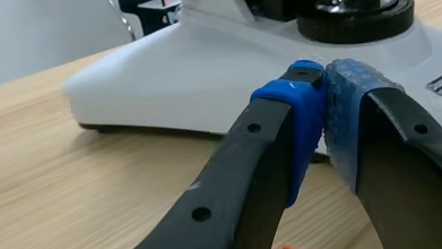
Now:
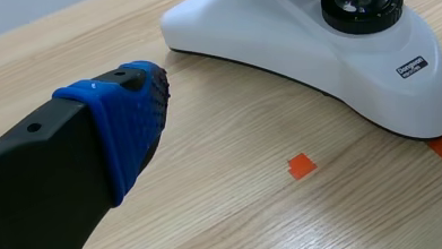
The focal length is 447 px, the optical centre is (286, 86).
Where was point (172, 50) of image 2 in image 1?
[83, 127]
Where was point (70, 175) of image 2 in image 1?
on the gripper
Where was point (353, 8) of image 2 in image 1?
[345, 10]
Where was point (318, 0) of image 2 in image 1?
[291, 22]
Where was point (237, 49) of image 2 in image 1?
[175, 107]
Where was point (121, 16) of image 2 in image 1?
[20, 104]
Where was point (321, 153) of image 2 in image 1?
[317, 244]
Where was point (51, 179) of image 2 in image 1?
on the gripper
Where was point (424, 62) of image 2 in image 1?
out of view
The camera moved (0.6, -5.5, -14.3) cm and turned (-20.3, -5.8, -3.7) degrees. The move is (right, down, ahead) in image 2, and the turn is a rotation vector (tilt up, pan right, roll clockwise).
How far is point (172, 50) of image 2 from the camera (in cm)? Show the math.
Match in image 1: (83, 127)
Lens distortion: small
Without the rotation = (83, 127) rotated by (20.3, 5.8, 3.7) degrees = (133, -45)
Shift in y = -45 - 50 = -95 px
Pixels from centre = -45 - 86 = -131 px
Depth = (focal length * move down - pixels from centre * move ahead) / shift = (447 * (-5.5) - (-131) * (-14.3)) / (-95) = (-2458.5 - 1873.3) / (-95) = -4331.8 / (-95) = 45.6 cm
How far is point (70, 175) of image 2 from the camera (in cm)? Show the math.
Match in image 1: it moves with the camera, so can't triangulate
Estimated depth ≈ 8.7 cm
